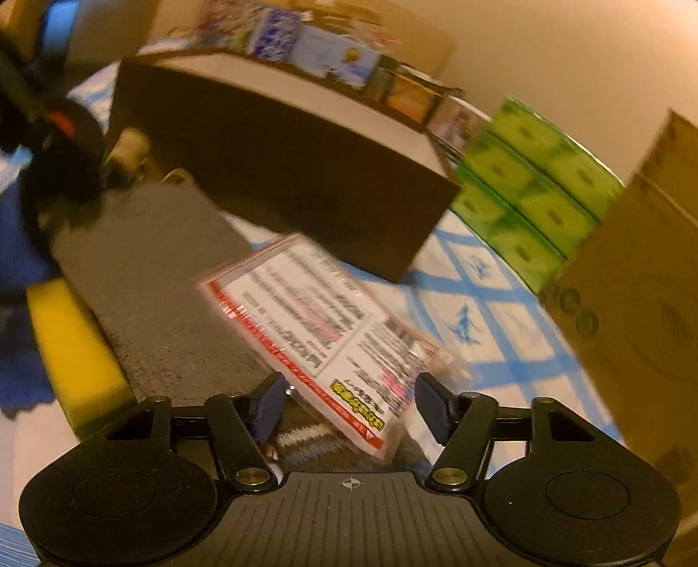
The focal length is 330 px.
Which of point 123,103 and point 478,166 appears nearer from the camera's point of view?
point 123,103

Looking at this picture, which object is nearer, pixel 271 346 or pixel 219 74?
pixel 271 346

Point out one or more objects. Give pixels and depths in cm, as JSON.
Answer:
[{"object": "yellow sponge-like block", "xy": [77, 347], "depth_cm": 10.7}]

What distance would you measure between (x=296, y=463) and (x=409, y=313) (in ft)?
0.61

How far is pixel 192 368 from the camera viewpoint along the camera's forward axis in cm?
12.7

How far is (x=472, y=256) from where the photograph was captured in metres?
0.47

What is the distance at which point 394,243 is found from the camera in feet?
0.99

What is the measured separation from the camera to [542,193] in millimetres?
470

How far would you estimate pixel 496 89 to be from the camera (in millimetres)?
1217

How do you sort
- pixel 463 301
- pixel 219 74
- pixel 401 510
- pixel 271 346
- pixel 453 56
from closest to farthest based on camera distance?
1. pixel 401 510
2. pixel 271 346
3. pixel 463 301
4. pixel 219 74
5. pixel 453 56

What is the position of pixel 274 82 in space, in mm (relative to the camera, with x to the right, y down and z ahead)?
(-109, -295, 422)

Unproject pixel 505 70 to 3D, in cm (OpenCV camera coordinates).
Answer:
(69.2, -96.1, 116.5)

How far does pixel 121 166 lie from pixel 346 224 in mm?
192

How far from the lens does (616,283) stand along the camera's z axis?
361 mm

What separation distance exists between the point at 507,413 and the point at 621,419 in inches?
16.24

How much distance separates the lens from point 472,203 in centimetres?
55.6

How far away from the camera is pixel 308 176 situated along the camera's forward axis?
269 mm

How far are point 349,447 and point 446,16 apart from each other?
2.04 meters
